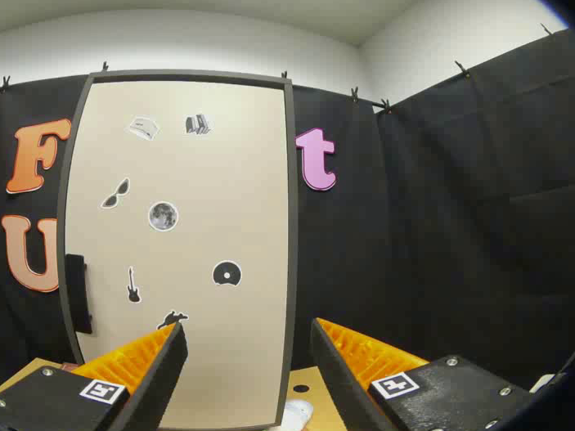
<question>Please compare the pale cabinet door at 181,249 and the surface at 63,334 and say which is nearer to the camera.
A) the pale cabinet door at 181,249 B) the surface at 63,334</question>
<answer>A</answer>
<question>What distance separates the surface at 117,145 from the camera?
A) 344 millimetres B) 560 millimetres</question>
<answer>A</answer>
<question>Tell me the distance between the pale cabinet door at 181,249 and the surface at 267,78.
A) 393 millimetres B) 1228 millimetres C) 223 millimetres D) 695 millimetres</question>
<answer>A</answer>
<question>quick check: the surface at 338,222 or the surface at 38,171 closer to cam?
A) the surface at 338,222 B) the surface at 38,171</question>
<answer>B</answer>
<question>Estimate how far from the lens the surface at 58,331 is.
A) 1186 millimetres B) 600 millimetres</question>
<answer>B</answer>
<question>Of the surface at 267,78 and the surface at 375,90, which has the smaller depth?
A) the surface at 375,90 B) the surface at 267,78</question>
<answer>B</answer>
